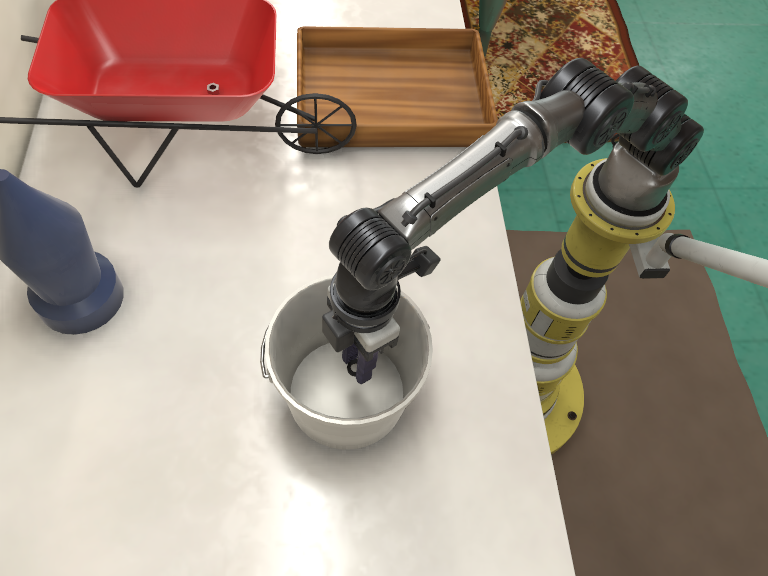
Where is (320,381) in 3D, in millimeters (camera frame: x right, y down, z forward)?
(-81, 120, 831)

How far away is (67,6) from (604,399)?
1.607m

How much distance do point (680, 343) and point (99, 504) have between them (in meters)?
1.741

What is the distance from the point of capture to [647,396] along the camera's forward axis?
1.873 metres

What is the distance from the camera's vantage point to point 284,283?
90.9 cm

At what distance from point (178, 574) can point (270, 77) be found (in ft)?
1.971

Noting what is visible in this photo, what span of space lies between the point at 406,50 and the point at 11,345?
0.797 m

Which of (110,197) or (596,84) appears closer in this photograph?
(596,84)

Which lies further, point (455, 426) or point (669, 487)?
point (669, 487)

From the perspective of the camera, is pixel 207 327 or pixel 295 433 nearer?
pixel 295 433

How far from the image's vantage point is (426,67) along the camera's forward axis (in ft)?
3.772

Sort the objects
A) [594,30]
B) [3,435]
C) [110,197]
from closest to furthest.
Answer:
1. [3,435]
2. [110,197]
3. [594,30]

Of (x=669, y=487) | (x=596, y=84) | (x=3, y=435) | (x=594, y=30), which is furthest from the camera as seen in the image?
(x=594, y=30)

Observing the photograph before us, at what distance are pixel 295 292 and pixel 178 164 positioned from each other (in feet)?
1.301

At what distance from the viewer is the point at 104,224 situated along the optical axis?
939 mm

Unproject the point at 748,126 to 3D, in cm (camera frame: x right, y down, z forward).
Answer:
(140.3, -62.2, 249.4)

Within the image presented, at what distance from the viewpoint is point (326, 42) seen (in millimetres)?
1146

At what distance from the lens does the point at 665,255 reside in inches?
40.38

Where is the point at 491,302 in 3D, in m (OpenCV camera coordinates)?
(0.152, 0.021, 0.916)

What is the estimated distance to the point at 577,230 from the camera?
1.170 metres

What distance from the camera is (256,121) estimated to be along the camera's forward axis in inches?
41.93

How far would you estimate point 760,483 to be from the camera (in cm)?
175.9

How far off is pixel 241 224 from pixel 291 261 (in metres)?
0.100
